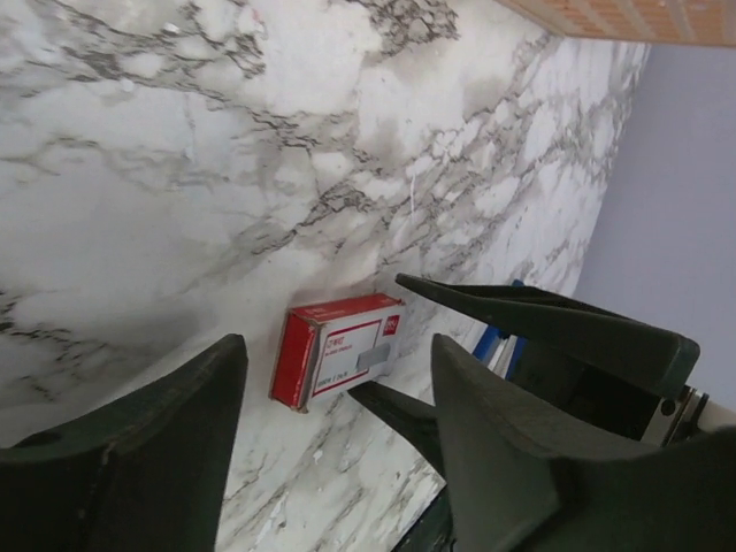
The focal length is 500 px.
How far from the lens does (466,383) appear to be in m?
0.101

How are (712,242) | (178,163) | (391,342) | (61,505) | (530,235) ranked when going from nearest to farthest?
(61,505) → (178,163) → (391,342) → (530,235) → (712,242)

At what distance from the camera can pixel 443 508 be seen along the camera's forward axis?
50.6cm

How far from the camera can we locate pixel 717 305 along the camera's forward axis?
0.689 meters

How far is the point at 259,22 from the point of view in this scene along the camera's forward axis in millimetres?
137

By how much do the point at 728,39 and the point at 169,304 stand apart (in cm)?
31.4

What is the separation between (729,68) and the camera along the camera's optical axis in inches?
24.30

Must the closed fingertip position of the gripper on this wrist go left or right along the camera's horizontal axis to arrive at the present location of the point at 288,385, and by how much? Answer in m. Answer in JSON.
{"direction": "left", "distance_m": 0.022}

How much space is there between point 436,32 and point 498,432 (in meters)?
0.187

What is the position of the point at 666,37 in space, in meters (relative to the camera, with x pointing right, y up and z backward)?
(0.174, 0.139, -0.291)

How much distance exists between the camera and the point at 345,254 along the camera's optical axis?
210 millimetres

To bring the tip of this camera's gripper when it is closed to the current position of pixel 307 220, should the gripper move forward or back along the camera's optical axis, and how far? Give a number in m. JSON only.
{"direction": "forward", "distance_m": 0.033}

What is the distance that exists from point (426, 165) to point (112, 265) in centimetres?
16.0

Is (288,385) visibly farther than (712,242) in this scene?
No

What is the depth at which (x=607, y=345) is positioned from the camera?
0.185m

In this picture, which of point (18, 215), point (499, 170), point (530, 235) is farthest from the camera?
point (530, 235)

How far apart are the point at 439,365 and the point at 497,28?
0.683 feet

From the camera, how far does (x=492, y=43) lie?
26.2cm

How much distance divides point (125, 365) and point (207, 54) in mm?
86

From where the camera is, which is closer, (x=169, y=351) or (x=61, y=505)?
(x=61, y=505)

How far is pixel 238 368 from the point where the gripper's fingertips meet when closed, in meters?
0.030

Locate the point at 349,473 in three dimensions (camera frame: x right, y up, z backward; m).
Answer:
(-0.011, -0.114, -0.285)

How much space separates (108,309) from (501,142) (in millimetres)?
261

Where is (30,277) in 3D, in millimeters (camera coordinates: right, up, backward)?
(-75, 0, -108)

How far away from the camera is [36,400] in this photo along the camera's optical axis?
118mm

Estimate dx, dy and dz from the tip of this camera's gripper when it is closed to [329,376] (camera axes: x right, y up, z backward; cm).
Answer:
(-0.6, -2.1, -5.4)
